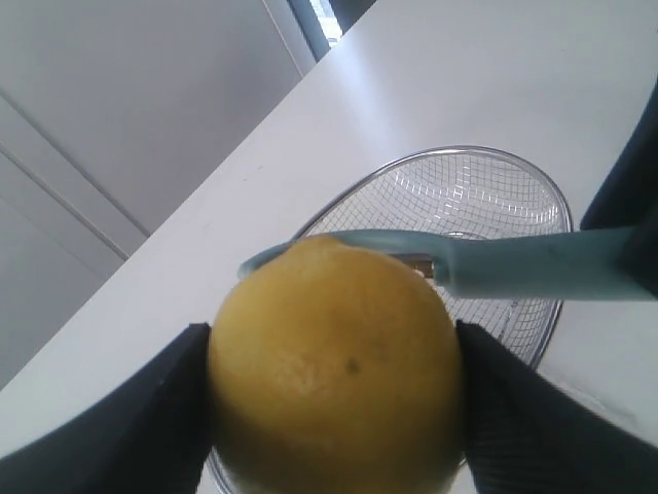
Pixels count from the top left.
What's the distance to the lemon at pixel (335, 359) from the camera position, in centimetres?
Roughly 9.0 centimetres from the viewpoint.
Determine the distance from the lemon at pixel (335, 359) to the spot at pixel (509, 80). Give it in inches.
Straight line: 20.9 inches.
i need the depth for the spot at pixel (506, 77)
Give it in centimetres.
I'd say 55.7 centimetres.
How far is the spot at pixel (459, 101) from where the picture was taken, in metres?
0.565 metres or so.
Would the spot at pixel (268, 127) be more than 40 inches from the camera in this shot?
nope
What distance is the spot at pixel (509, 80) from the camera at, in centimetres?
55.0 centimetres.
